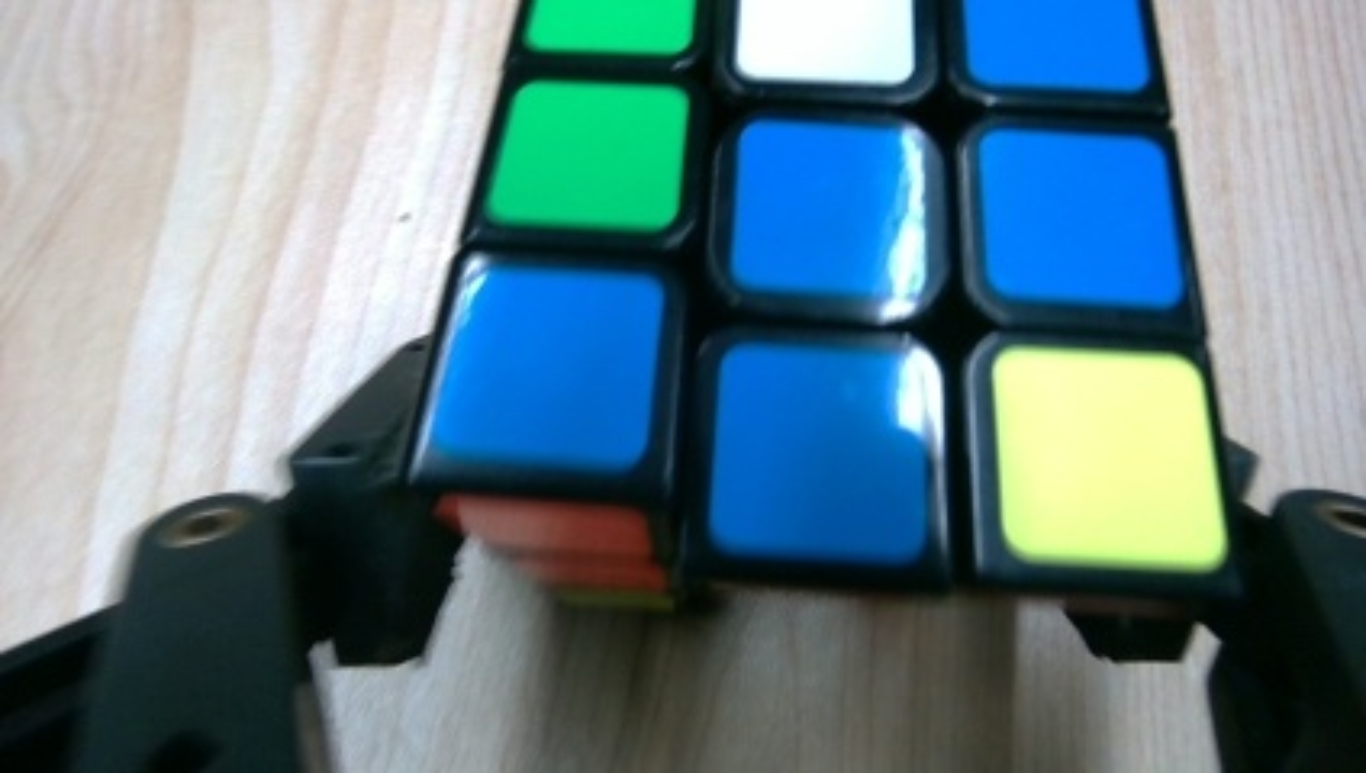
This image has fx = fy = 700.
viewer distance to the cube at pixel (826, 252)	61 mm
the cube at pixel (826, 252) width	20 mm
